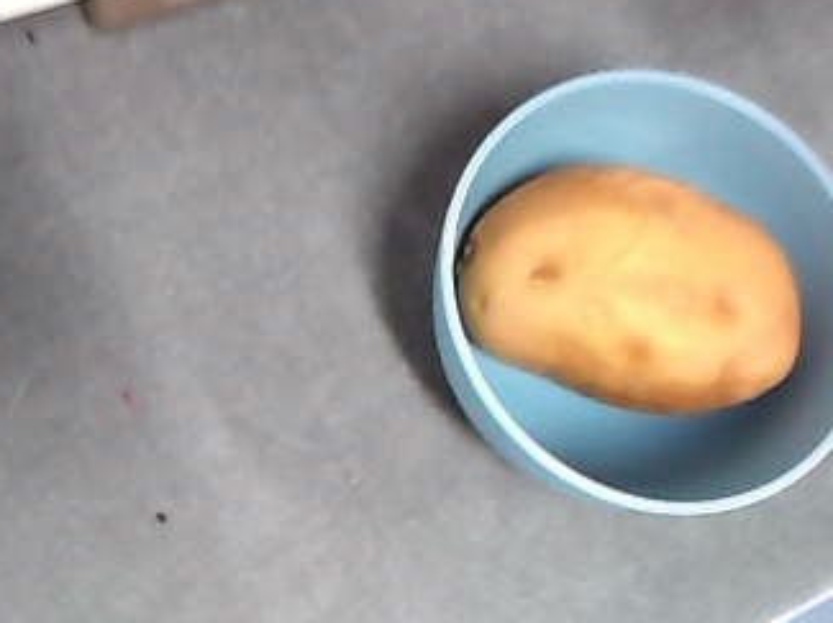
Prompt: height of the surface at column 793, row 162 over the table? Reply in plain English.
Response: Its height is 5.3cm.

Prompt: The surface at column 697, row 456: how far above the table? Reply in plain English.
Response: It's 2.7cm up.

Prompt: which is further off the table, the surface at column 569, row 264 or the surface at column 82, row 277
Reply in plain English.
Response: The surface at column 569, row 264 is higher.

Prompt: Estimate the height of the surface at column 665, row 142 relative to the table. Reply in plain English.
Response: It's 3.9cm up.

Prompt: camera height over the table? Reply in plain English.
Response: The camera is at 32.4cm.

